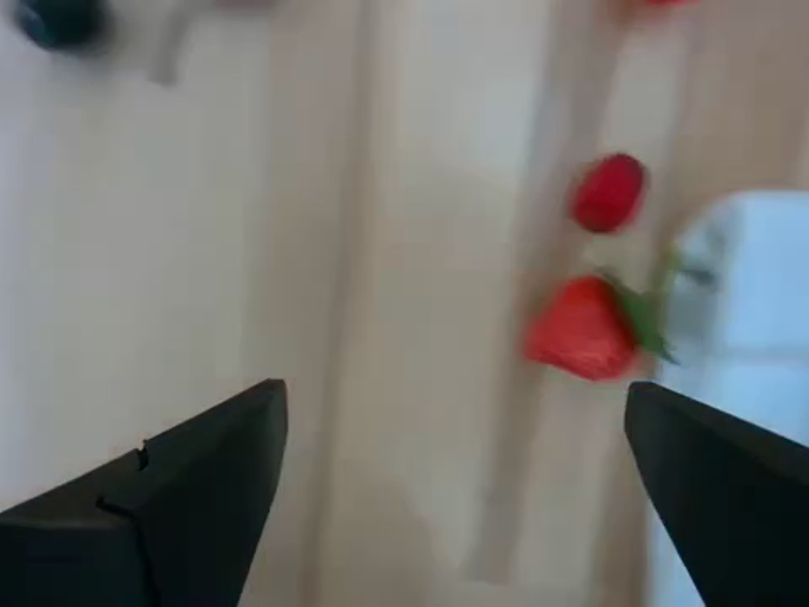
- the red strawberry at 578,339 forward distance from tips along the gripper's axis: 5.7cm
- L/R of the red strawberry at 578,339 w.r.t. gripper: Right
